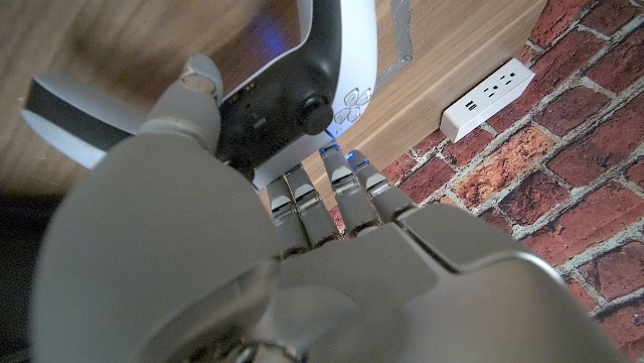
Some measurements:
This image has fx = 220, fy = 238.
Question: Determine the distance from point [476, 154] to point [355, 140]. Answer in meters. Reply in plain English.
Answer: The 3D distance between point [476, 154] and point [355, 140] comes to 0.296 metres.

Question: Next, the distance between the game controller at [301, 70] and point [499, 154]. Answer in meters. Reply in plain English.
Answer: As the crow flies, the game controller at [301, 70] to point [499, 154] is 0.514 metres.

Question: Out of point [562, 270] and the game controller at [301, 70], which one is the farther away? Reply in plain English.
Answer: Comparing how far point [562, 270] and the game controller at [301, 70] are from the camera, the farther is point [562, 270].

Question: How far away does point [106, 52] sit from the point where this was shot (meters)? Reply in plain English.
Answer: Point [106, 52] lies at roughly 0.134 metres from the camera.

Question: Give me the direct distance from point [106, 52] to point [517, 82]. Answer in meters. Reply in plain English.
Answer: The distance from point [106, 52] to point [517, 82] is 0.545 metres.

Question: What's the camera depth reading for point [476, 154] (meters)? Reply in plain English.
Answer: Point [476, 154] has a depth from the camera of 0.472 metres.

